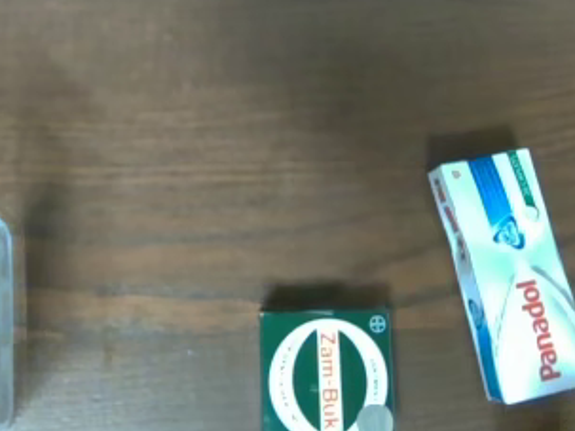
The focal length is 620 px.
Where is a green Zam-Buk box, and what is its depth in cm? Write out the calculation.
Pixel: (325, 348)
Endpoints: (263, 383), (392, 380)
Apparent size = √((392 - 263)² + (383 - 380)²) = 129 px
True size ≈ 6.1 cm
Depth = focal length × true size / apparent size = 620 × 6.1 / 129 = 29.3 cm
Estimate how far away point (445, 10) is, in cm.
37.5
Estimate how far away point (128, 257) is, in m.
0.319
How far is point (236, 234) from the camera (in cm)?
32.7
